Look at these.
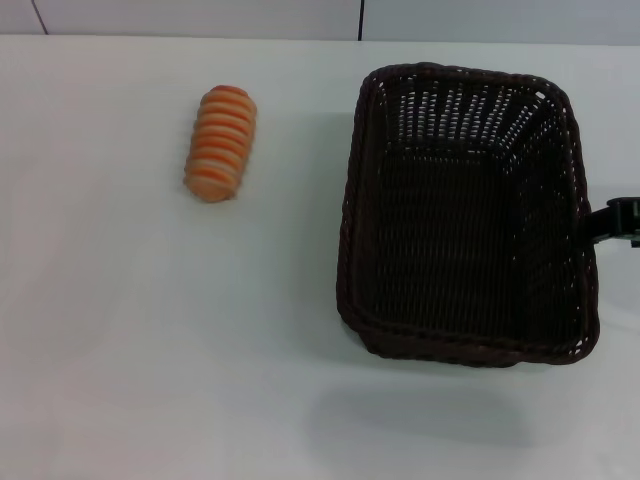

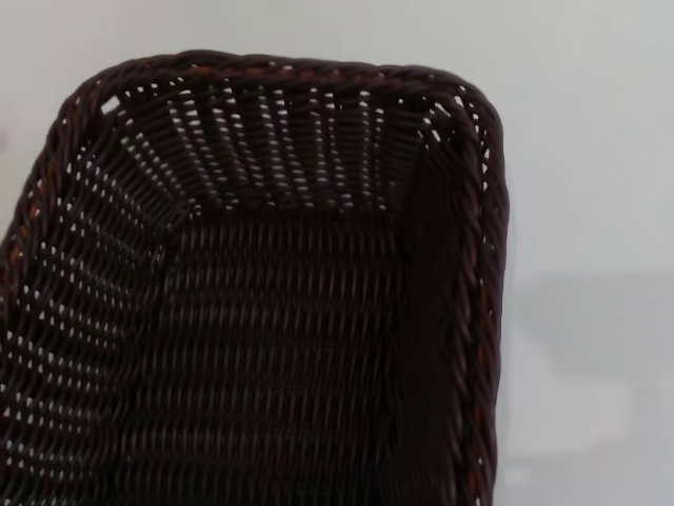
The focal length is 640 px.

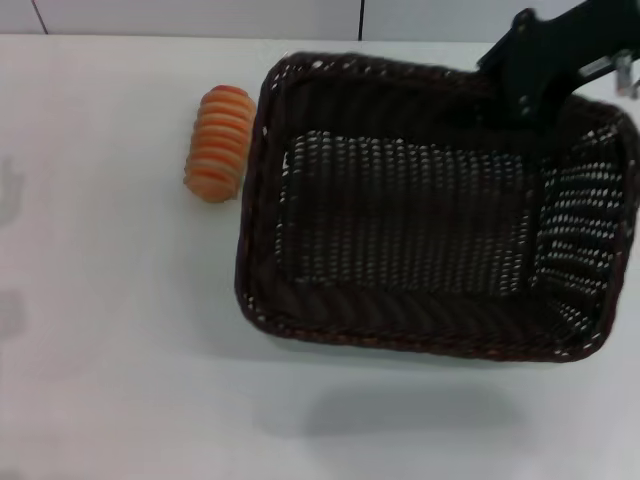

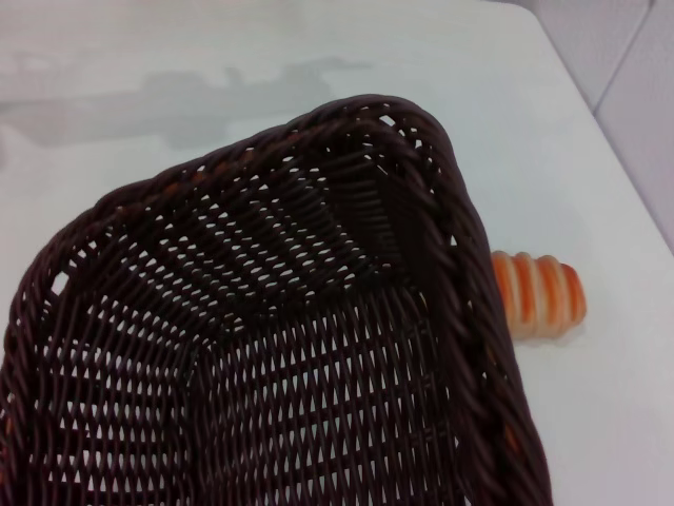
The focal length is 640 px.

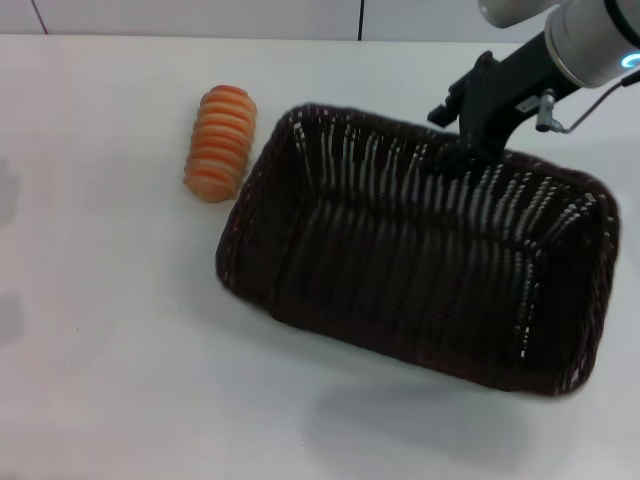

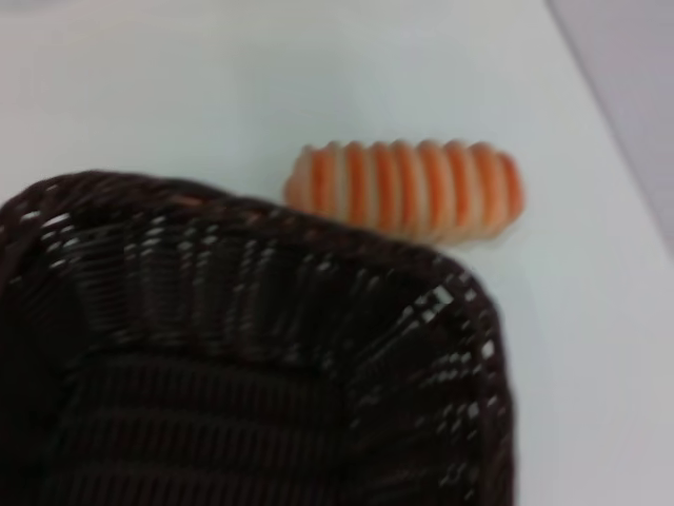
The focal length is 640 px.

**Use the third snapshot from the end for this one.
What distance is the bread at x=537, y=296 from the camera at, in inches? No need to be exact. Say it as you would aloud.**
Seventeen inches

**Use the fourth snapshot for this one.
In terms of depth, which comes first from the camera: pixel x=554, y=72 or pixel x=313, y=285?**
Pixel x=313, y=285

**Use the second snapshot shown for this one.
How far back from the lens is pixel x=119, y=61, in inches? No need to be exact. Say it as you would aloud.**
Eighteen inches

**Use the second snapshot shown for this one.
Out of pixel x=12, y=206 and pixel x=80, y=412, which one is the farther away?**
Pixel x=12, y=206

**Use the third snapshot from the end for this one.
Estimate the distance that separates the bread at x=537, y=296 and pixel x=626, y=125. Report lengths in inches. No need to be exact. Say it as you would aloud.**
Eleven inches

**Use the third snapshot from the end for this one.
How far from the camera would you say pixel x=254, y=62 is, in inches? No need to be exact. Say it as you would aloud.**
Twenty-four inches

